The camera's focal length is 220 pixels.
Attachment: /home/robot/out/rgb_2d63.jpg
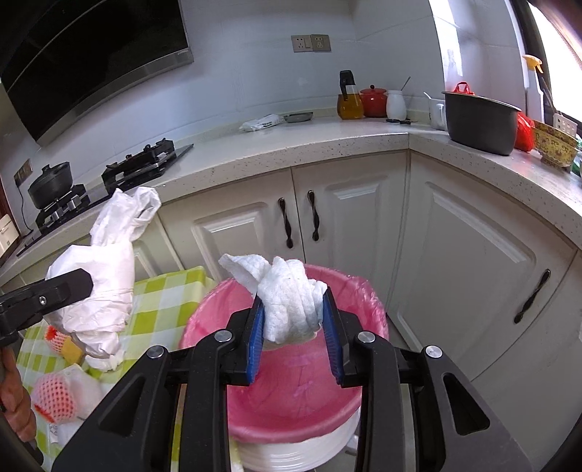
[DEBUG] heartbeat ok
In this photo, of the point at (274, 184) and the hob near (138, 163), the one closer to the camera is the point at (274, 184).
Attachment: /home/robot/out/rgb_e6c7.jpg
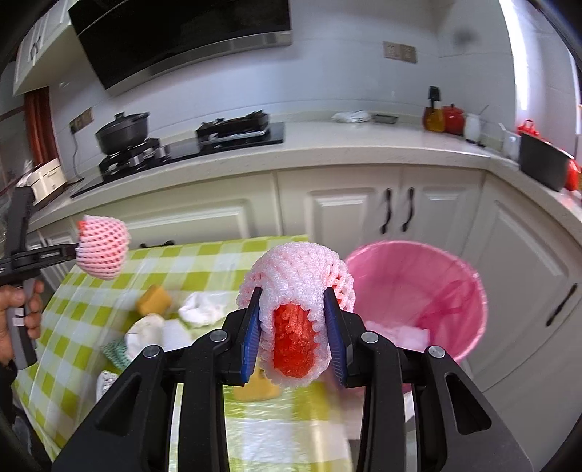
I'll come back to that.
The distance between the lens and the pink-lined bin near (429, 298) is 36.5 cm.
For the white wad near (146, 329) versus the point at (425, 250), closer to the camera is the white wad near (146, 329).
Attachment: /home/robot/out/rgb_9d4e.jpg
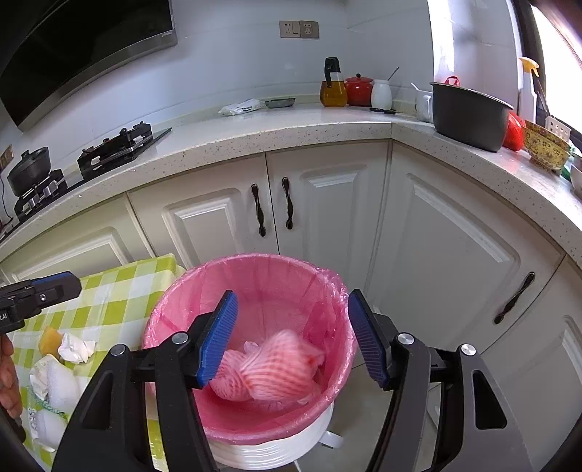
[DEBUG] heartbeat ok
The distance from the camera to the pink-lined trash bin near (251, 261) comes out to 30.7 cm.
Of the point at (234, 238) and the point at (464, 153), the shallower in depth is the point at (464, 153).
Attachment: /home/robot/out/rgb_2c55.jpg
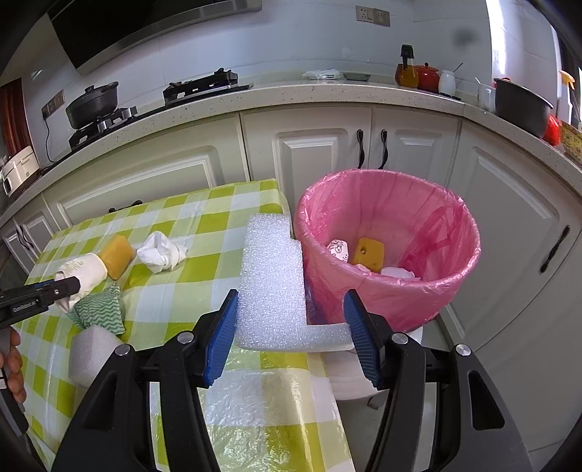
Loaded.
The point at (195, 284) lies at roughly 26.6 cm from the camera.
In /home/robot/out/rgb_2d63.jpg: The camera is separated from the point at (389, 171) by 49.0 cm.
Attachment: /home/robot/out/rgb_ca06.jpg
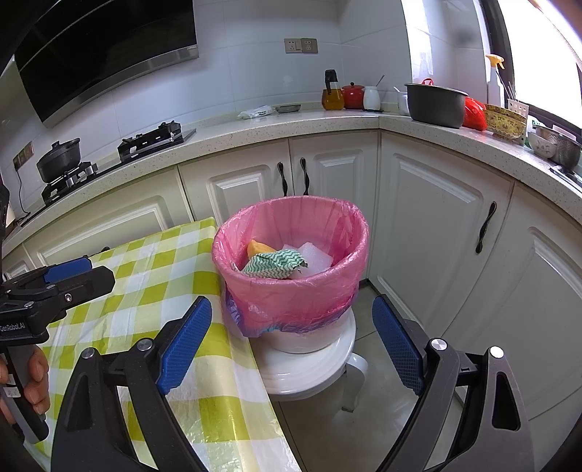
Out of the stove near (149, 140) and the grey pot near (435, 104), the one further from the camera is the stove.
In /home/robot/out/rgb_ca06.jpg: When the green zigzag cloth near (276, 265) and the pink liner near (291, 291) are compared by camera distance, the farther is the green zigzag cloth.
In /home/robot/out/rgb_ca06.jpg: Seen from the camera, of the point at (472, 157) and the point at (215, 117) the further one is the point at (215, 117).
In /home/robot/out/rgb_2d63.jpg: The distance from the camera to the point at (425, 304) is 56.7 cm.
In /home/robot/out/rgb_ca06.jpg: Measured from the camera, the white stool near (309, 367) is 36.3 cm away.
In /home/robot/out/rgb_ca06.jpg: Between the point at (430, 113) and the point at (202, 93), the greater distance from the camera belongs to the point at (202, 93).
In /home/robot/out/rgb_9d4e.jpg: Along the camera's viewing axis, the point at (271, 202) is 47.4 cm out.
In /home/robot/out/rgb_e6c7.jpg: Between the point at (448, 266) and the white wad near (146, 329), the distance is 49.4 cm.
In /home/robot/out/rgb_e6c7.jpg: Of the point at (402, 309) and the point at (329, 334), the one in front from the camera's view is the point at (329, 334).
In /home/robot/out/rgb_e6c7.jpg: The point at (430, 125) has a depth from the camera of 65.0 cm.
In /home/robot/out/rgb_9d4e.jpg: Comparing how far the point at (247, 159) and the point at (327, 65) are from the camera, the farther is the point at (327, 65).
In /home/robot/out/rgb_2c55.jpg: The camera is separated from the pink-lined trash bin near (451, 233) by 27.1 cm.
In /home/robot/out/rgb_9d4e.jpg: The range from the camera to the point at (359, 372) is 72.5 cm.
